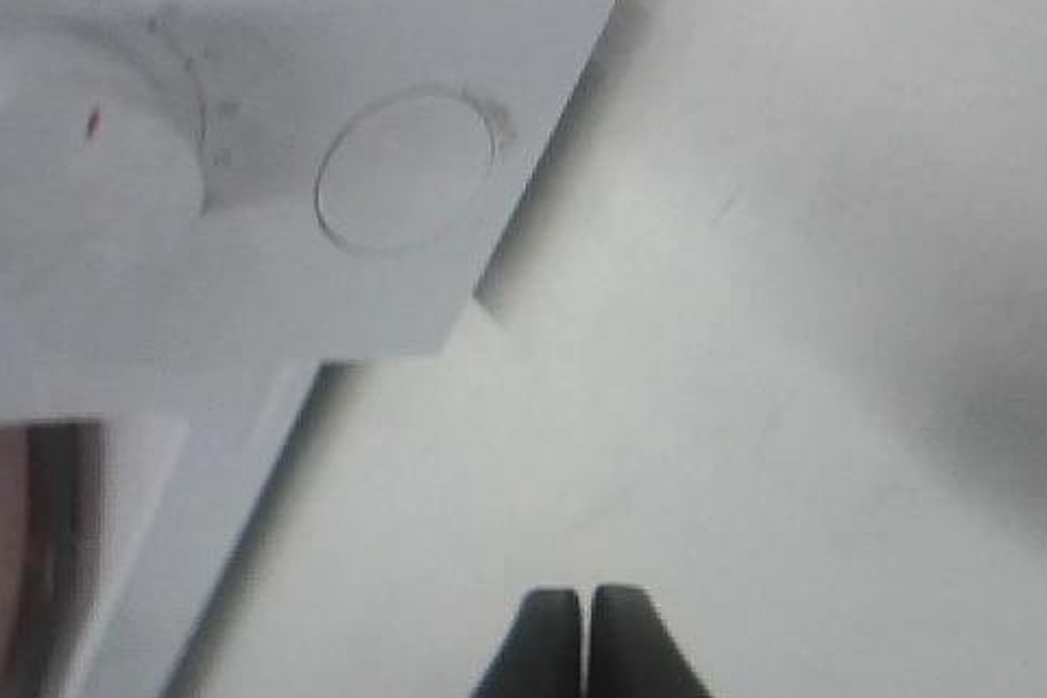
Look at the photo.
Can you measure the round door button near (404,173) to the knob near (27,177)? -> Roughly 69 mm
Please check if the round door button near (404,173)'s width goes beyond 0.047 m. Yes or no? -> No
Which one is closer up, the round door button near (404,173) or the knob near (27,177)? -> The knob
